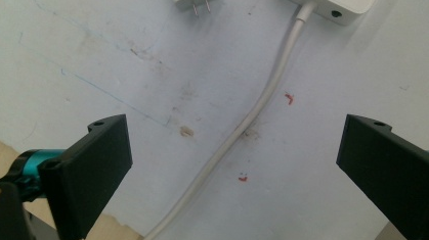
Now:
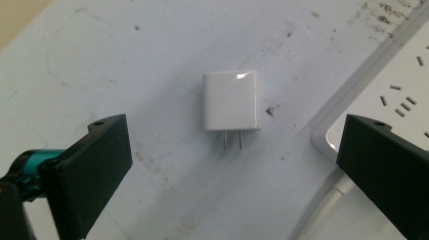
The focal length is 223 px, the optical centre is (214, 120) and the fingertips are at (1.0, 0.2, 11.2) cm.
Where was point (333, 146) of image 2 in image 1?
out of view
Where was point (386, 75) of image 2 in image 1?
out of view
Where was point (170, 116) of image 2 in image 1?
[148, 10]
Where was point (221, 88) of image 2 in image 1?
out of view
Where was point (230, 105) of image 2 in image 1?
out of view
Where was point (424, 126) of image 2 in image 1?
out of view
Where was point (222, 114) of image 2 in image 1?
out of view
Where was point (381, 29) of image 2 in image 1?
out of view
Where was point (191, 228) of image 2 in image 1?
[191, 93]
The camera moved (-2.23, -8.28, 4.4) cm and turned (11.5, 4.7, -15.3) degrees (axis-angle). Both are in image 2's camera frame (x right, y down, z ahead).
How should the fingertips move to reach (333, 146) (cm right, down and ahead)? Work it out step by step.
Same point in image 1: out of view, so can't triangulate
Depth ≈ 16.3 cm
Right of the camera = (x − centre x) × depth ÷ focal length = (333 − 214) × 16.3 ÷ 223 = 8.7 cm
Down from the camera = (y − centre y) × depth ÷ focal length = (146 − 120) × 16.3 ÷ 223 = 1.9 cm
Offset = (right, down, depth) − fingertips = (8.7, 1.9, 16.3) − (1.0, 0.2, 11.2) = (7.7, 1.7, 5.1) cm
Would closing now pinch that exact spot? no
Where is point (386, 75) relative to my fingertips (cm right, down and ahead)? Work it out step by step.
Same point in image 1: out of view, so can't triangulate
Depth ≈ 16.7 cm
Right of the camera ≈ 13.1 cm
Down from the camera ≈ -3.5 cm
Offset = (right, down, depth) − fingertips = (13.1, -3.5, 16.7) − (1.0, 0.2, 11.2) = (12.1, -3.7, 5.5) cm
Would closing now pinch that exact spot? no
